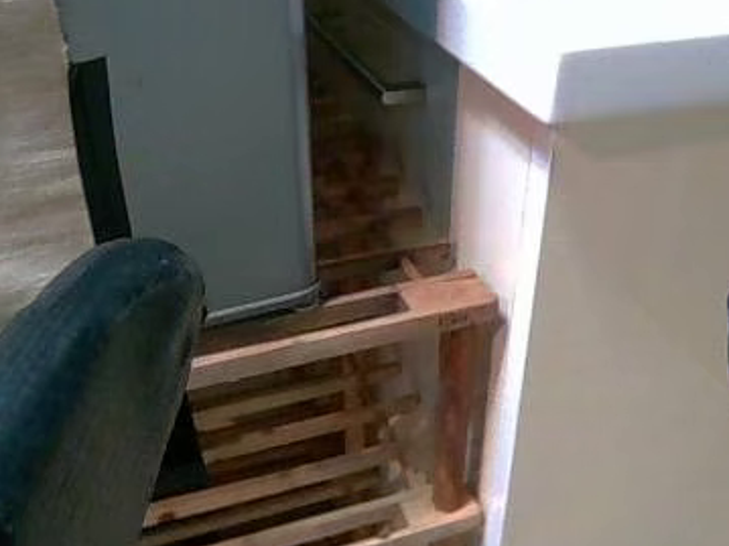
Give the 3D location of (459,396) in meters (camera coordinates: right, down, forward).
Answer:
(0.064, 0.082, 0.554)

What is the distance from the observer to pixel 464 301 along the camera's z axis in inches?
19.53

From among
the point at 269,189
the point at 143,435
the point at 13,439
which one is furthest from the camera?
the point at 269,189

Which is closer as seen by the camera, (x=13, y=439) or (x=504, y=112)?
(x=13, y=439)

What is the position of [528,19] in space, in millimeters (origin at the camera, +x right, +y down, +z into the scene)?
(83, -128, 406)

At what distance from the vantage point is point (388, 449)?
0.641 metres

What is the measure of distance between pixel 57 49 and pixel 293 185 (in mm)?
136

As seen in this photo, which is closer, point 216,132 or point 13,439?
point 13,439

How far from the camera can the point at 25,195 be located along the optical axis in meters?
0.373

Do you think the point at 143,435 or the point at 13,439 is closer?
the point at 13,439

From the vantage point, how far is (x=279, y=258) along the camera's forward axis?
0.452 metres

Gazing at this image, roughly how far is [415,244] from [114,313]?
521mm

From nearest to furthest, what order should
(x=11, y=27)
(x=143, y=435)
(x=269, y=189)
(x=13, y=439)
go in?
(x=13, y=439) < (x=143, y=435) < (x=11, y=27) < (x=269, y=189)

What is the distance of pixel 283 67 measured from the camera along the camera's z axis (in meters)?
0.396

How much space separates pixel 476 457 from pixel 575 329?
0.144m

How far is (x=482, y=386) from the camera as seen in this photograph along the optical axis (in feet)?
1.805

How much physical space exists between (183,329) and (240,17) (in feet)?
0.999

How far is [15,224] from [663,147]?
327 millimetres

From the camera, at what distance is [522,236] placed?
466 mm

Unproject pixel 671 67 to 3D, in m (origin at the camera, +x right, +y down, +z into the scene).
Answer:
(0.148, -0.099, 0.386)

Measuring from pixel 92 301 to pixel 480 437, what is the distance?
526 mm

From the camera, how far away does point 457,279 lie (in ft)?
1.654

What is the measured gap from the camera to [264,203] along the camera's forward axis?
430 millimetres
